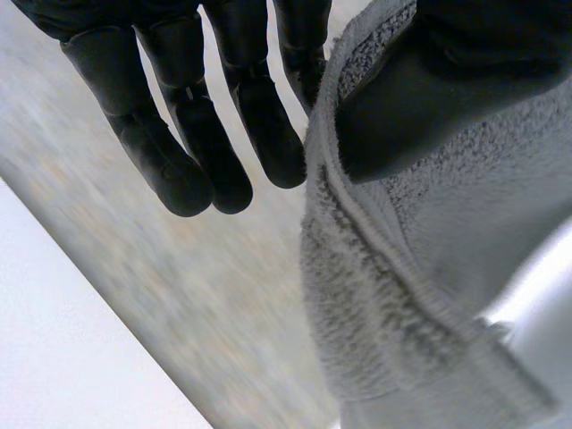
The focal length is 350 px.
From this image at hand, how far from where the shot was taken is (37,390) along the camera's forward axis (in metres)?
0.551

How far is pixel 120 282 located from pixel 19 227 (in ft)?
0.619

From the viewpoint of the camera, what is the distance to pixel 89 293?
1.906 feet

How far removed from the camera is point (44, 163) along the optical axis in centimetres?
59.9

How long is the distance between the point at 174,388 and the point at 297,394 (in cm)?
20.3

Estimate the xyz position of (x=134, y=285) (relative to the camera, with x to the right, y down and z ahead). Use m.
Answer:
(-0.256, 0.115, 0.588)

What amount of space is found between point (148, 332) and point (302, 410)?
0.287m

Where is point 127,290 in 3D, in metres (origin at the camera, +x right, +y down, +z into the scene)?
(-0.268, 0.124, 0.588)

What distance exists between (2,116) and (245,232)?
0.468 m

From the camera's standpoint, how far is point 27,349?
0.555 metres

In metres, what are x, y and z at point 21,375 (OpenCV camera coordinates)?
(-0.418, 0.250, 0.549)

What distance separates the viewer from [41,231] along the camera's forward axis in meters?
0.586

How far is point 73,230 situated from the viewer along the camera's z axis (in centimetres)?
59.4

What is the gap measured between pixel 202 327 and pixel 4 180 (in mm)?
422

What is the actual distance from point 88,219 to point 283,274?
34.6 centimetres

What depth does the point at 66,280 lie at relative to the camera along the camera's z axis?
57.7 centimetres

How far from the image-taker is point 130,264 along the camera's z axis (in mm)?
588

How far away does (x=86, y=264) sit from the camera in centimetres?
59.0
